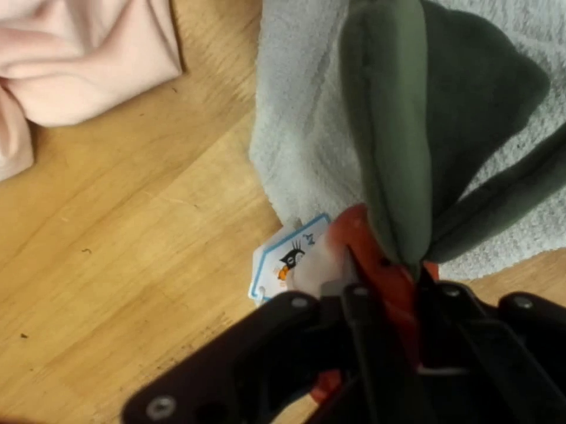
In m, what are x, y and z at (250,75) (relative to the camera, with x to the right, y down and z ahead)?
(-0.016, -0.068, 0.217)

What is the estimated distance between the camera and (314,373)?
122 mm

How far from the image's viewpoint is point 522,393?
0.077 m

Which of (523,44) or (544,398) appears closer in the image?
(544,398)

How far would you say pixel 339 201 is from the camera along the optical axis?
0.207 m

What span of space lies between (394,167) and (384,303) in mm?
43

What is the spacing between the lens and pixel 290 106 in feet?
0.667

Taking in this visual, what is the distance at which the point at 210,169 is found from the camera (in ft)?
0.782

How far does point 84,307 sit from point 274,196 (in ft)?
0.495

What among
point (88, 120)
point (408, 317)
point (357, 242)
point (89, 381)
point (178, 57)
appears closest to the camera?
point (408, 317)

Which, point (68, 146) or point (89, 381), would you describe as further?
point (89, 381)

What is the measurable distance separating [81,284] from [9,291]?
0.049 metres

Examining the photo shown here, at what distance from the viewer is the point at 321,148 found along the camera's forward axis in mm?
200

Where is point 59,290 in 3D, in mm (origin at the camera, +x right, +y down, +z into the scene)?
(-140, 50, 279)

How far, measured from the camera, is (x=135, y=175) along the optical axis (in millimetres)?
245

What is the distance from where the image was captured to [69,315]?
285 millimetres

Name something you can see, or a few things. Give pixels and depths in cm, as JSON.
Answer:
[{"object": "white tag", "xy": [286, 258], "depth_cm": 21.6}]

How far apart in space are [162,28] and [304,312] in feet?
0.514
